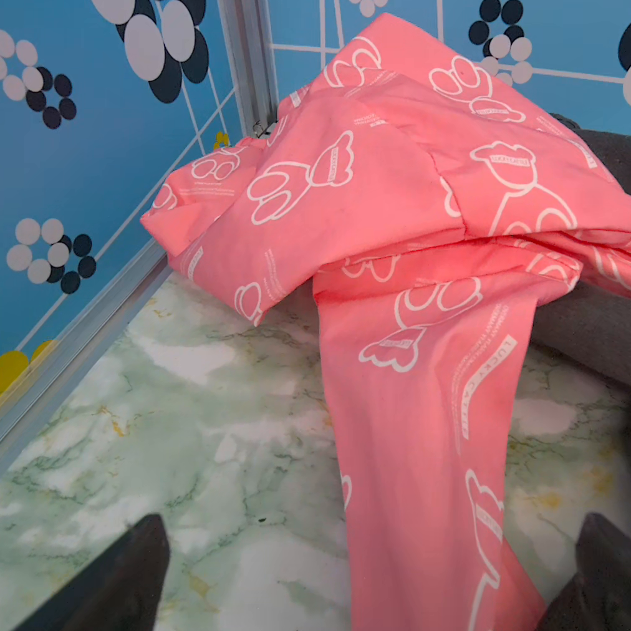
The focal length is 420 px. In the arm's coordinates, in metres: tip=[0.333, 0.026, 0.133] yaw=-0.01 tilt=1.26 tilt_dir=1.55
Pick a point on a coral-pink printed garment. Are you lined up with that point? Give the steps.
Coral-pink printed garment: pixel (425, 240)
Spot straight below the gripper: (356, 609)
Offset right in the image ≈ 0.032 m
Offset up in the image ≈ 0.135 m
Image right, in the arm's axes = (cos(yaw), sin(yaw)) = (cos(-0.01), sin(-0.01)) = (1.000, -0.010)
Image up, in the arm's axes = (-sin(yaw), cos(yaw)) = (0.010, 1.000)
Move = offset right × image right + offset up × image up = 0.032 × (1.000, -0.010) + 0.135 × (0.010, 1.000) = (0.033, 0.135) m
New position = tip + move = (0.333, 0.026) + (0.033, 0.135) = (0.366, 0.161) m
Distance to move = √(0.033² + 0.135²) = 0.139 m
Lined up (within 0.02 m)? 0.139 ≥ 0.02, so no
